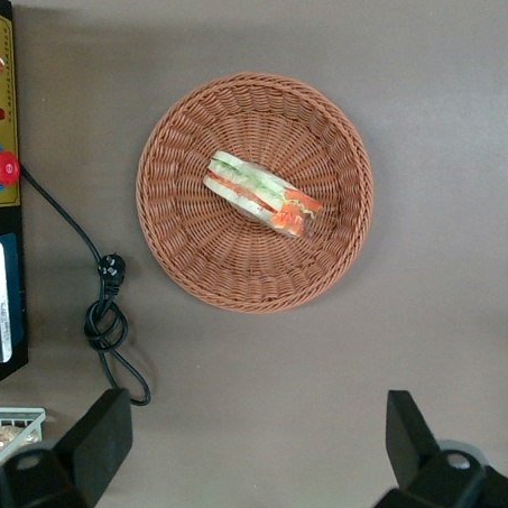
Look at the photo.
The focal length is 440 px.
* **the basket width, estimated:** 11.4 inches
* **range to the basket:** 22.0 inches
